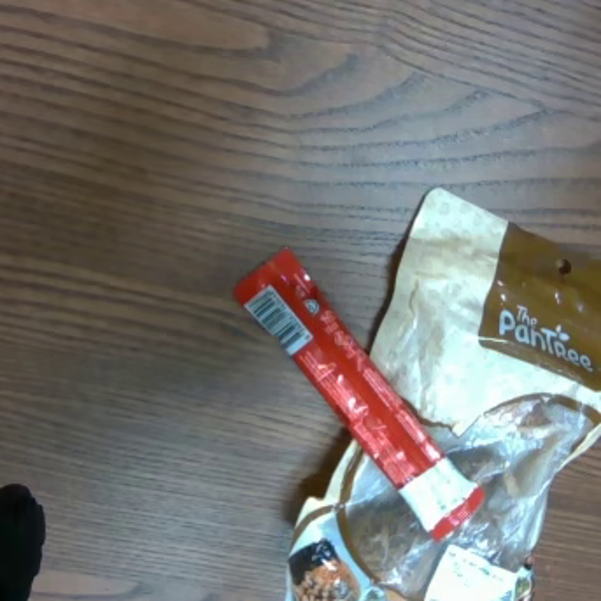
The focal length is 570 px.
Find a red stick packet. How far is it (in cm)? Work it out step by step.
Pixel: (277, 295)
Edge pixels: (258, 269), (464, 519)
Size in pixels = √((464 − 258)² + (519 − 269)²) = 324 px
Actual size ≈ 15.8 cm
Distance from the camera = focal length × actual size / size in pixels = 570 × 15.8 / 324 = 27.8 cm
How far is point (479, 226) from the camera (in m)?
0.275
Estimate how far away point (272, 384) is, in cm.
28.7
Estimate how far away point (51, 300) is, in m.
0.265
